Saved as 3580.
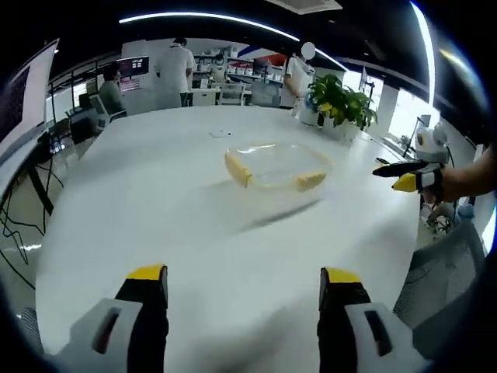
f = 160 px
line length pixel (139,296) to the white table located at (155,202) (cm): 20.3
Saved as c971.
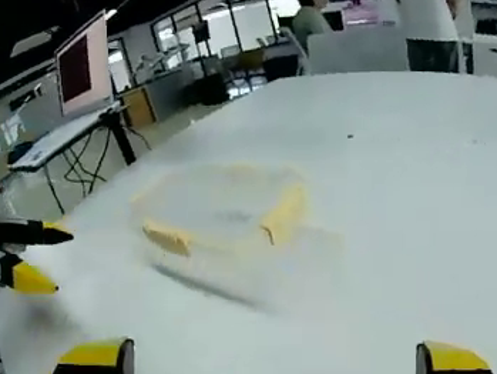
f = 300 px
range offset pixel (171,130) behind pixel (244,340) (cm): 383.0
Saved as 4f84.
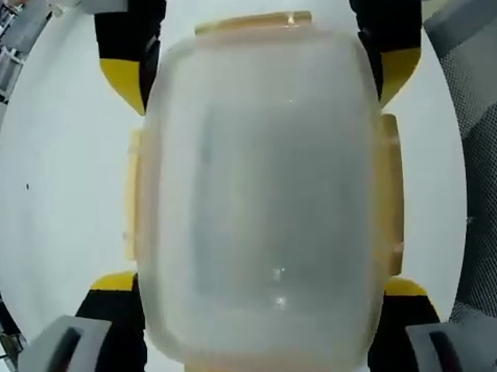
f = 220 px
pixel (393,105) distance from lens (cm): 13.8
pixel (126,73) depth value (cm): 7.6
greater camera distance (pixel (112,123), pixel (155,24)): pixel (112,123)
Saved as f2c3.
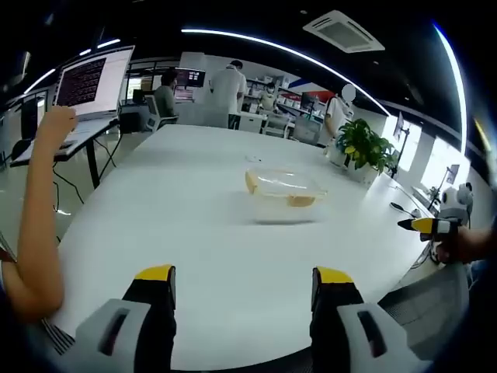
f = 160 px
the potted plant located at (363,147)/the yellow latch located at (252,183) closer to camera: yellow latch
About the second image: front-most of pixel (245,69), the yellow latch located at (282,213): yellow latch located at (282,213)
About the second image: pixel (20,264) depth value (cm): 22.9
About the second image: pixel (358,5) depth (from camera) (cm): 293.1
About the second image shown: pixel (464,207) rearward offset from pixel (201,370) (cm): 6.8
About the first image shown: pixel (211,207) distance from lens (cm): 24.7
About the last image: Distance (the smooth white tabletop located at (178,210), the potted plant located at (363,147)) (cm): 87.5
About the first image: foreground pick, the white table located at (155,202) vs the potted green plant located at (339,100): white table
